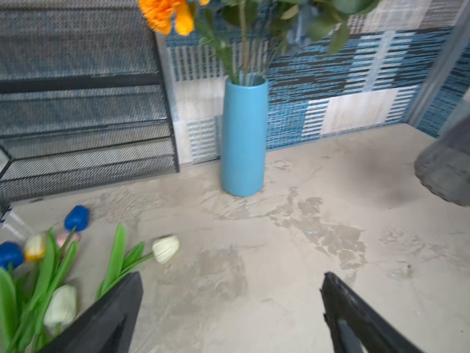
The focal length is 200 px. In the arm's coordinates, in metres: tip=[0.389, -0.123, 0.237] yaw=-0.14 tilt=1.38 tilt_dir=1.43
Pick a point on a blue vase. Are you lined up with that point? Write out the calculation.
Blue vase: at (245, 102)
Where the gripper would land if it went straight down: below the image
Gap right in the image ≈ 0.029 m
Gap up in the image ≈ 0.264 m
Image right, in the arm's axes = (cos(yaw), sin(yaw)) = (cos(-0.14), sin(-0.14)) = (0.990, -0.140)
Image up, in the arm's axes = (-sin(yaw), cos(yaw)) = (0.140, 0.990)
Move = gap right × image right + gap up × image up = 0.029 × (0.990, -0.140) + 0.264 × (0.140, 0.990) = (0.066, 0.257) m
New position = tip + move = (0.389, -0.123) + (0.066, 0.257) = (0.455, 0.134) m
Length of the move = √(0.066² + 0.257²) = 0.265 m
Lined up (within 0.02 m)? 0.265 ≥ 0.02, so no
